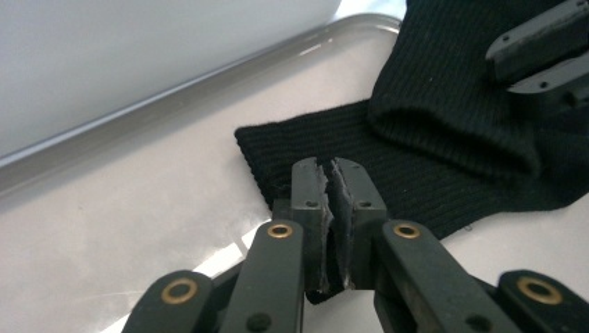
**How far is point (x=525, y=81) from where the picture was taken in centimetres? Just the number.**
12.9

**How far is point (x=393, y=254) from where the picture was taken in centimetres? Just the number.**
6.1

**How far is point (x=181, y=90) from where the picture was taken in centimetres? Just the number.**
14.7

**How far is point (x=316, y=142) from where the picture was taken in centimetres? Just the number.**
12.5

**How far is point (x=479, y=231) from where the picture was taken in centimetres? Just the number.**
12.0

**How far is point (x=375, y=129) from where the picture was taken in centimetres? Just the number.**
12.8

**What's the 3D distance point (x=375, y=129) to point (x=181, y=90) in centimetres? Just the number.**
9.4

